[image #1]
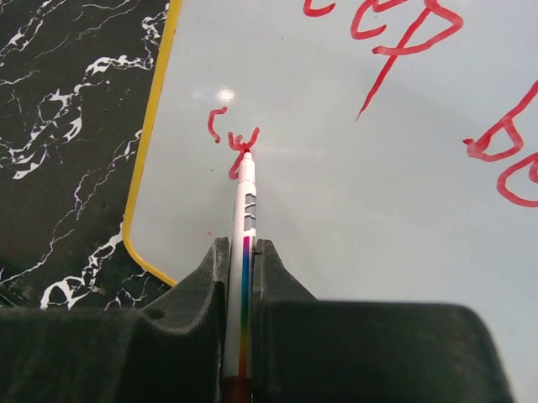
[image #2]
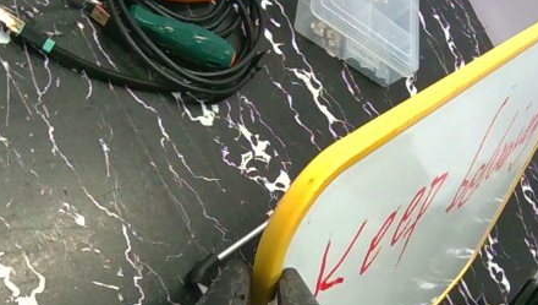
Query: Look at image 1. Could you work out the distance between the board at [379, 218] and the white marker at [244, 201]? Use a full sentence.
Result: Going straight from the board at [379, 218] to the white marker at [244, 201] covers 74 mm.
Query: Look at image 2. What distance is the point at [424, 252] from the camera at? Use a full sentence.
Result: Measured from the camera, the point at [424, 252] is 283 mm away.
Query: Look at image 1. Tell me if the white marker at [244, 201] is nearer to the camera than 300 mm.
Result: Yep
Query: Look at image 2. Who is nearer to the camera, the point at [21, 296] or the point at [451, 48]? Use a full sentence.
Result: For the point at [21, 296] versus the point at [451, 48], closer to the camera is the point at [21, 296].
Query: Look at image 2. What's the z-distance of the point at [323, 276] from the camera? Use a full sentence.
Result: Along the camera's viewing axis, the point at [323, 276] is 168 mm out.
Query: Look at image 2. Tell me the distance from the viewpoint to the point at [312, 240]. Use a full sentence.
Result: The distance between the camera and the point at [312, 240] comes out to 145 mm.
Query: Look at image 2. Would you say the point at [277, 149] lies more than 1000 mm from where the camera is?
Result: Nope
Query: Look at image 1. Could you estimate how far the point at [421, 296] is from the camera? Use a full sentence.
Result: The range from the camera to the point at [421, 296] is 196 mm.
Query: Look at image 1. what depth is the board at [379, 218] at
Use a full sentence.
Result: The camera sees the board at [379, 218] at a depth of 189 mm.
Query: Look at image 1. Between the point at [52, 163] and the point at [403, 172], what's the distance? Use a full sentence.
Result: A straight line from the point at [52, 163] to the point at [403, 172] would be 294 mm long.
